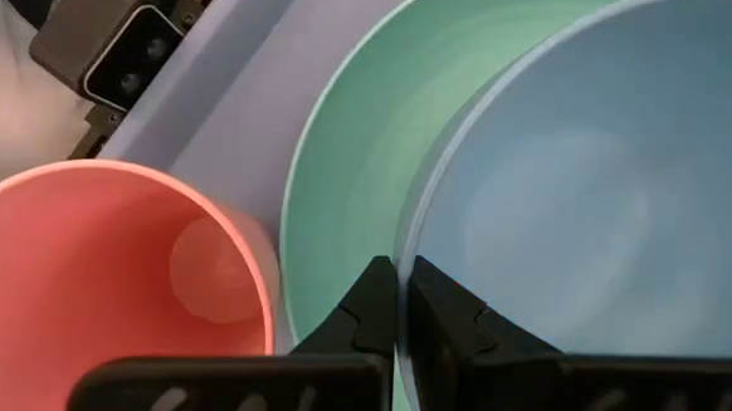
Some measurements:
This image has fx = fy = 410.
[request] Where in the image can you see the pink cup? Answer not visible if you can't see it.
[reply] (103, 275)
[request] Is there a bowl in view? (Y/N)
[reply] Y.
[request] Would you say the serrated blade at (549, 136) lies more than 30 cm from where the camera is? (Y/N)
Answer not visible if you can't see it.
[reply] not visible
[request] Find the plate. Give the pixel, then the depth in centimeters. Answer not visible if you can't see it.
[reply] (342, 162), 18 cm
